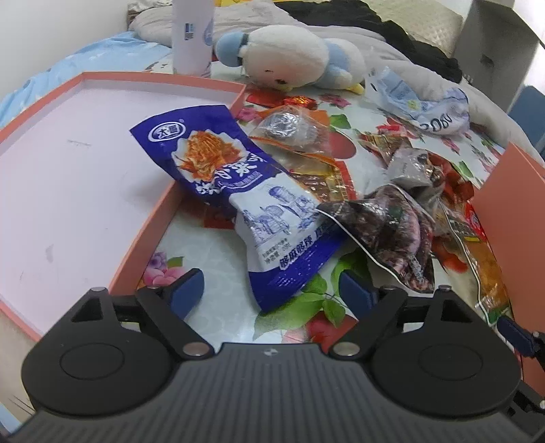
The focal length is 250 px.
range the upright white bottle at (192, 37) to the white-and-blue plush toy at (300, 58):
15.3 cm
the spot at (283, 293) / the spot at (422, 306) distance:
8.6 cm
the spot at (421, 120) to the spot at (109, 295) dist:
50.8 cm
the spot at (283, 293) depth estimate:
15.0 cm
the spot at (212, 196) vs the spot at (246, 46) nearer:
the spot at (212, 196)
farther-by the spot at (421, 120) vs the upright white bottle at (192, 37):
12.8 cm
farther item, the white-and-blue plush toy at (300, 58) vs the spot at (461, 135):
the spot at (461, 135)
